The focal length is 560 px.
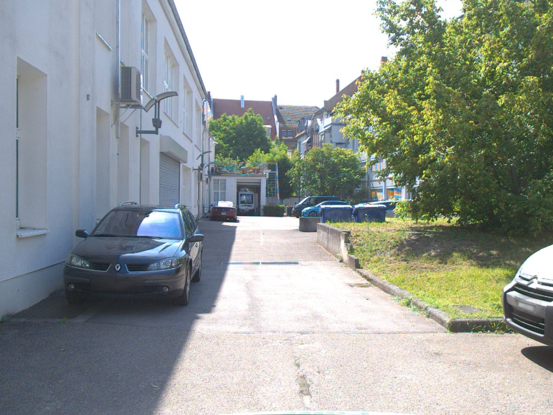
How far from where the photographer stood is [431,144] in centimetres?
1331

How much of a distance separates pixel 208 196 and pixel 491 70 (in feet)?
141

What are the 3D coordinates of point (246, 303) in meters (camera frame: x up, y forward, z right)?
(-1.41, 8.59, -0.45)

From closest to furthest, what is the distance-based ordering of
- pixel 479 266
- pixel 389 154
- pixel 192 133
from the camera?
pixel 479 266 → pixel 389 154 → pixel 192 133

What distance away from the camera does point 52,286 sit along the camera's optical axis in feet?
29.1

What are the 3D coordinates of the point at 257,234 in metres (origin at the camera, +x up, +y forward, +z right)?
(-1.16, 24.86, -0.84)

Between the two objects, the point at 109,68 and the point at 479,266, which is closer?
the point at 479,266

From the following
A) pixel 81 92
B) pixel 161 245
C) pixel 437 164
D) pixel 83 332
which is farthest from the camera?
pixel 437 164

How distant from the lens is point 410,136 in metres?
14.8

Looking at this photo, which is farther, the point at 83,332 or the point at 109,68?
the point at 109,68

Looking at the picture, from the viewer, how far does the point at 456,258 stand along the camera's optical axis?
12.1 m

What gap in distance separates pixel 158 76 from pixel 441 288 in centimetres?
1401

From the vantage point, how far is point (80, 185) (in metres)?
9.93

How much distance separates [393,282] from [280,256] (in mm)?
6239

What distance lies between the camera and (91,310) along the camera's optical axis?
7951 mm

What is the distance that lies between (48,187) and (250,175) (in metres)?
48.0

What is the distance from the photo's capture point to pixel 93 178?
10.9 meters

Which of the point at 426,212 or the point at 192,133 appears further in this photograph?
the point at 192,133

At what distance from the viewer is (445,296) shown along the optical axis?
8.48 metres

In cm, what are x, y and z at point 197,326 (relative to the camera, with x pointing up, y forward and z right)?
(-142, 699, -98)

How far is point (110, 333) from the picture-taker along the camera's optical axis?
6586 mm

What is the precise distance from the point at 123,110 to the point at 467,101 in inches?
348

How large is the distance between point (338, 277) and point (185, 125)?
2078cm
